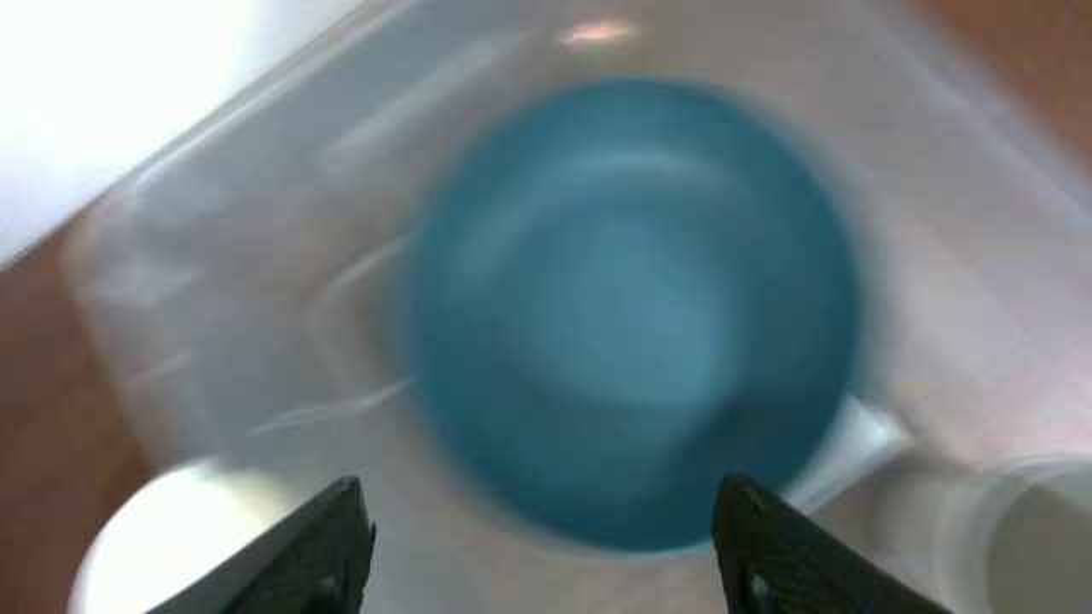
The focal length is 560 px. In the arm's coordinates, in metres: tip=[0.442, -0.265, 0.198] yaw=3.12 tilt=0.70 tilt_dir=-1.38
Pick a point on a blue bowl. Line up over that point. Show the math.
Blue bowl: pixel (632, 333)
Spot straight below the gripper: (608, 460)
Gap right in the image ≈ 0.012 m
Gap up in the image ≈ 0.059 m
Image right, in the arm's axes = (cos(yaw), sin(yaw)) = (cos(3.12), sin(3.12)) = (-1.000, 0.022)
Image up, in the arm's axes = (-sin(yaw), cos(yaw)) = (-0.022, -1.000)
Move = gap right × image right + gap up × image up = 0.012 × (-1.000, 0.022) + 0.059 × (-0.022, -1.000) = (-0.013, -0.059) m
Target = tip + move = (0.442, -0.265) + (-0.013, -0.059) = (0.429, -0.324) m
Distance to move = √((-0.013)² + (-0.059)²) = 0.060 m
Lined up before moving (within 0.02 m)? 0.060 ≥ 0.02, so no
